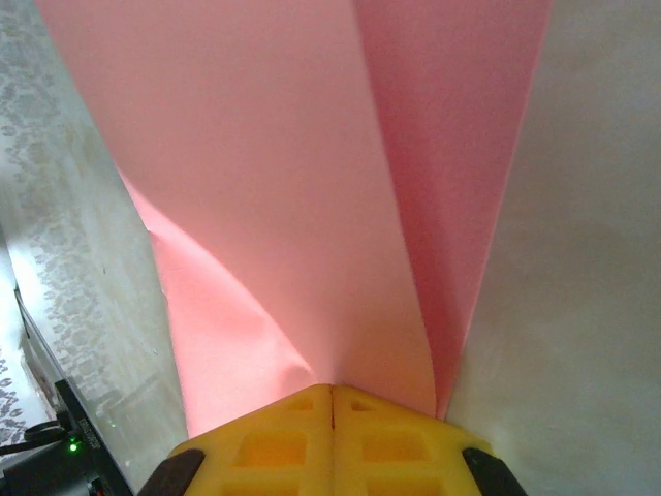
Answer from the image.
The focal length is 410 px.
<question>Check whether the distance from the camera to the paper at pixel (289,186) exceeds 6.6 inches. (yes/no)</question>
<answer>no</answer>
<question>Check whether the distance from the camera to point (632,111) exceeds 3 inches. (yes/no)</question>
<answer>no</answer>
<question>Check whether the distance from the camera to point (439,391) exceeds 4 inches. (yes/no)</question>
<answer>no</answer>
